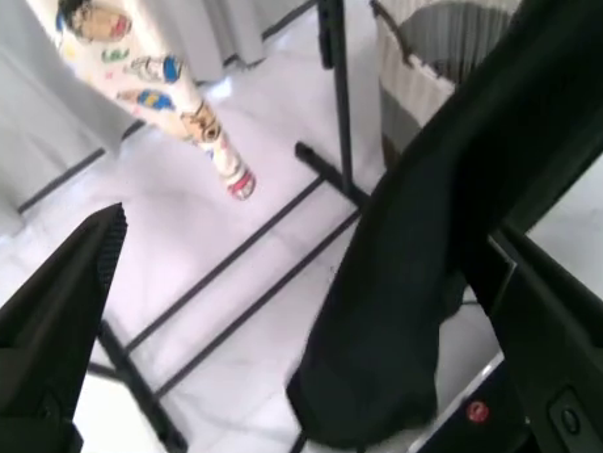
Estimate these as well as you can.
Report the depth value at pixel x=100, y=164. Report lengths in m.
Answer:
1.277 m
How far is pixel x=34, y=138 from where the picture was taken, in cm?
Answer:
114.4 cm
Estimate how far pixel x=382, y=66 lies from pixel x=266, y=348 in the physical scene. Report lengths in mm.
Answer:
653 mm
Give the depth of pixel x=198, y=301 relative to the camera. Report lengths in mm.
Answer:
1050 mm
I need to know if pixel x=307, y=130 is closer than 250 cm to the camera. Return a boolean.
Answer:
True
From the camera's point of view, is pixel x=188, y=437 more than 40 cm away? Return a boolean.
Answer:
True
